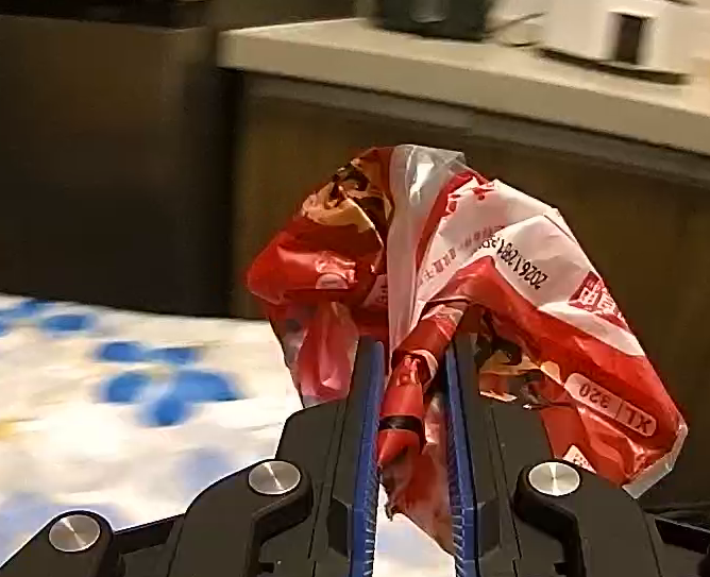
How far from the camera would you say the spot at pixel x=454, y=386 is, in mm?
107 millimeters.
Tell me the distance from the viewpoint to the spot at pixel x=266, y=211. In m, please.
0.939 meters.
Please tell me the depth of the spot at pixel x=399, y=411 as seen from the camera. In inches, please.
4.4 inches.
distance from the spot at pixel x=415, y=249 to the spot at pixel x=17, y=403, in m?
0.305 meters.
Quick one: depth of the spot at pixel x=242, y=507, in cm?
7.7 centimeters.
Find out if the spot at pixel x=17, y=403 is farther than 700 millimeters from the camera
No.
